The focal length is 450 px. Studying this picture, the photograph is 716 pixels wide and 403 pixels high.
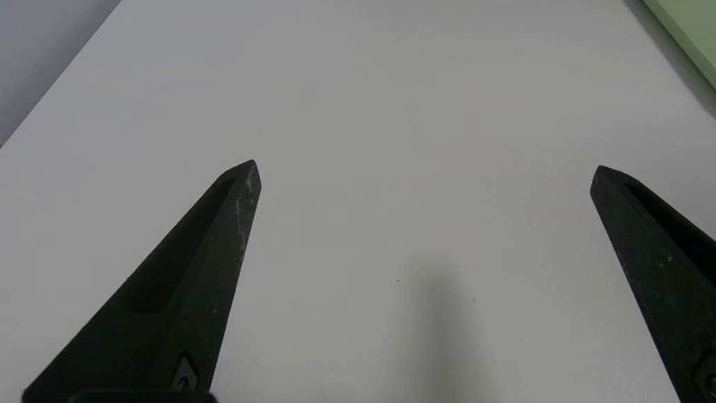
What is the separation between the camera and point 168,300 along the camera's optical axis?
0.079 m

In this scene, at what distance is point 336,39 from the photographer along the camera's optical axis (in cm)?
32.6

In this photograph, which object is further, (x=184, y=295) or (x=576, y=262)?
(x=576, y=262)

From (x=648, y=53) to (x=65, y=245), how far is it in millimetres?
364

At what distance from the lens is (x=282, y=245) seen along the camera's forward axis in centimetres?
21.2

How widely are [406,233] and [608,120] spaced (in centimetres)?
14.3

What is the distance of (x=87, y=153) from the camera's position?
0.265 meters

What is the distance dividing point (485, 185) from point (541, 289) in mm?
62

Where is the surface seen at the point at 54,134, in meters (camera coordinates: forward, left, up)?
(0.278, 0.180, 0.040)

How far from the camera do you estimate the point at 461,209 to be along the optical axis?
216 mm

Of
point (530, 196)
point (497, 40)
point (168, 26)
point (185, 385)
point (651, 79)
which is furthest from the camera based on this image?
point (168, 26)

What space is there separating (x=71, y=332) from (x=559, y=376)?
194 mm

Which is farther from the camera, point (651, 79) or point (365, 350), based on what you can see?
point (651, 79)

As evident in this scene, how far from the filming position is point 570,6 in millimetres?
336

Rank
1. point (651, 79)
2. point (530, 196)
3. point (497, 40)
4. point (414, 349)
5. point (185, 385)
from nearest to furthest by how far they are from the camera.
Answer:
point (185, 385), point (414, 349), point (530, 196), point (651, 79), point (497, 40)

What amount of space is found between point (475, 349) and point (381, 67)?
7.71 inches

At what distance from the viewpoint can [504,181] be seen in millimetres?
226

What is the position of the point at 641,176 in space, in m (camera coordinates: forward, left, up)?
(0.220, -0.146, 0.013)

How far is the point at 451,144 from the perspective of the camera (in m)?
0.246

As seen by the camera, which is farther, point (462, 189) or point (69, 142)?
point (69, 142)

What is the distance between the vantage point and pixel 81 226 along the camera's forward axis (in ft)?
0.754

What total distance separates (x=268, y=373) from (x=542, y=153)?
0.173 m

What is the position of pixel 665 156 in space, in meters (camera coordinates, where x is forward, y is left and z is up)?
(0.227, -0.165, 0.024)
